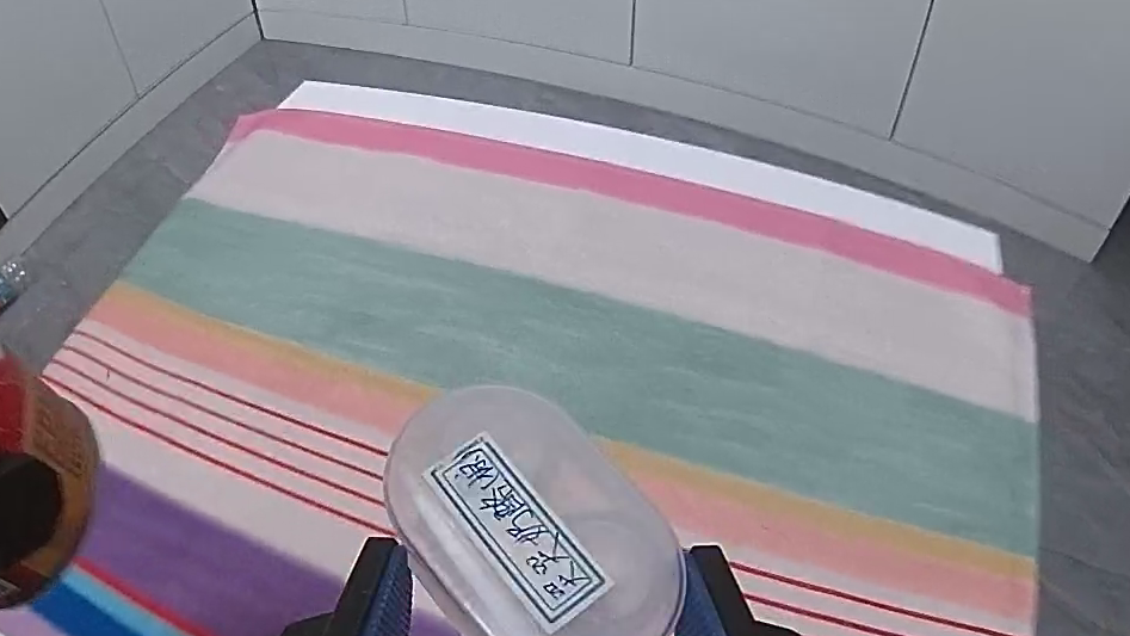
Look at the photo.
Out of the striped cloth at pixel (813, 388) and the white label at pixel (541, 560), which one is the farther away?
The striped cloth
How much jaw opening does the white label at pixel (541, 560) require?
About 1.2 centimeters
How much does the white label at pixel (541, 560) measure along its longest side?
About 3.3 centimeters
